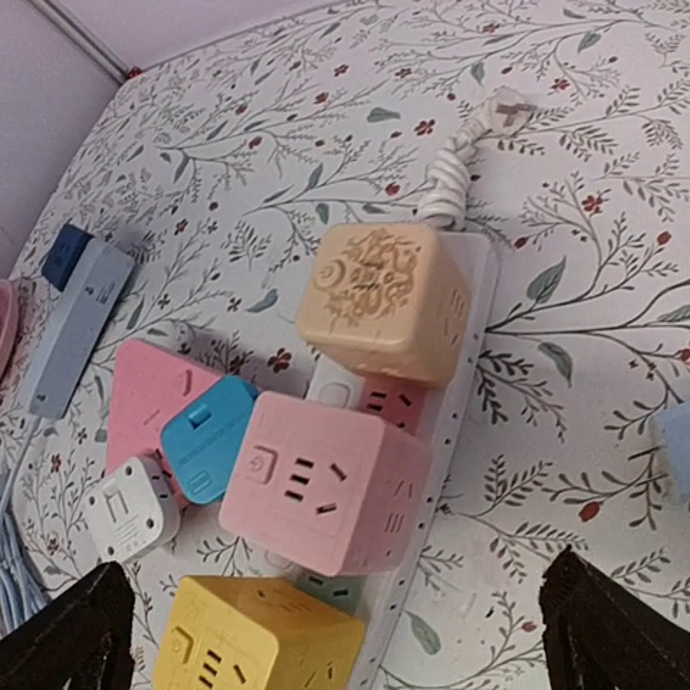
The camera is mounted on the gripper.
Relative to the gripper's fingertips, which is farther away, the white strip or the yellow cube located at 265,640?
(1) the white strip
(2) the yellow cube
(1) the white strip

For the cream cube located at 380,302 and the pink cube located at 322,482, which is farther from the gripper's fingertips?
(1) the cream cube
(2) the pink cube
(1) the cream cube

